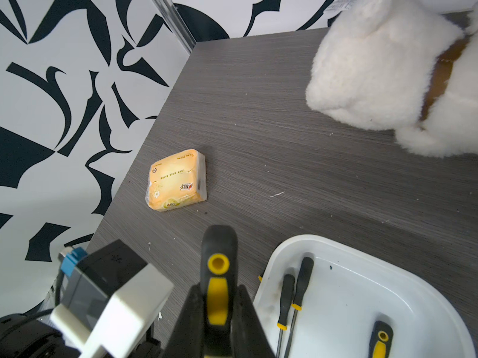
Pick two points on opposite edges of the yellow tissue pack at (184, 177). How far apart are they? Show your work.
Real size ≈ 13.5 cm
Edges: (147, 186), (206, 173)
Apparent size = √((206 − 147)² + (186 − 173)²) = 60 px
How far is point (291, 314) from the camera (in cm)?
26.4
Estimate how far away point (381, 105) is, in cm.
22.6
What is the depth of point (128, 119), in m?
0.602
